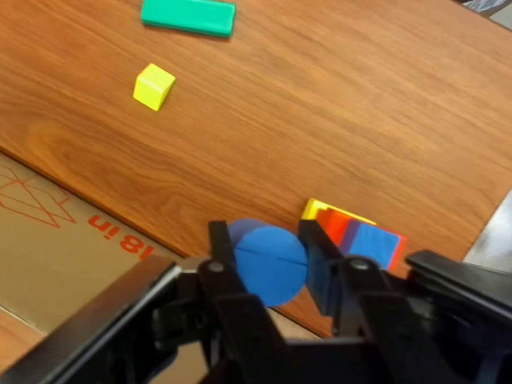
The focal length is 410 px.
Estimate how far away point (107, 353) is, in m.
0.090
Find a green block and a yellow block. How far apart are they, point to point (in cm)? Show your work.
Green block: at (195, 16), depth: about 39.9 cm
Yellow block: at (155, 79), depth: about 40.8 cm
Gap across the image: about 7.1 cm
Depth gap = 40.8 - 39.9 = 0.9 cm
Straight-line distance = sqrt(gap across the image^2 + depth gap^2) = sqrt(7.1^2 + 0.9^2) = 7.2 cm
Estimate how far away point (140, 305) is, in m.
0.106
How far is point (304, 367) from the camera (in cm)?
8.3
